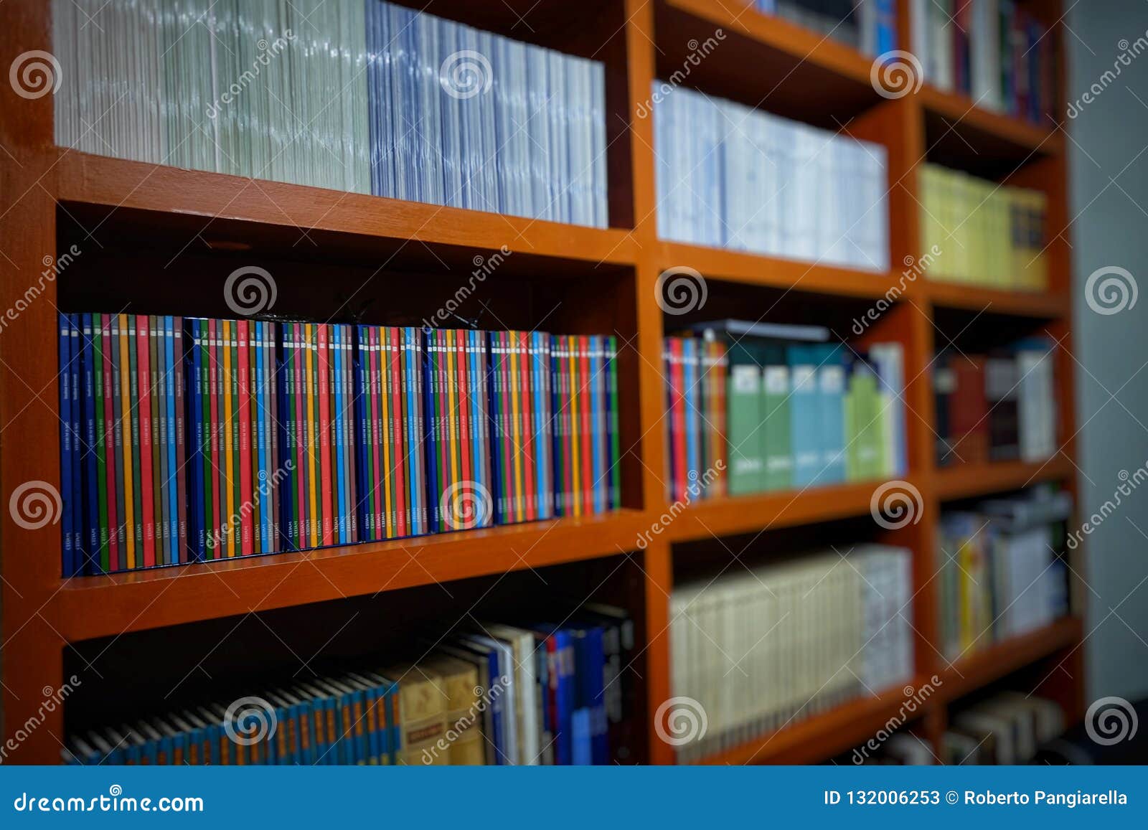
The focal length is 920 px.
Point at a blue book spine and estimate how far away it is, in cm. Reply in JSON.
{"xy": [66, 451], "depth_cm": 84.5}
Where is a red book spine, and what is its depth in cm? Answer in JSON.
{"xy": [109, 445], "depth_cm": 86.6}
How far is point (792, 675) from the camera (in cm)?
138.9
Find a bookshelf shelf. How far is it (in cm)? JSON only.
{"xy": [325, 574], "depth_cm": 94.2}
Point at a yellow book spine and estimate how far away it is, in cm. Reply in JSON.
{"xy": [126, 439], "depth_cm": 87.6}
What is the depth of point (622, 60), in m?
1.206
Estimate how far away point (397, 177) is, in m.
1.030
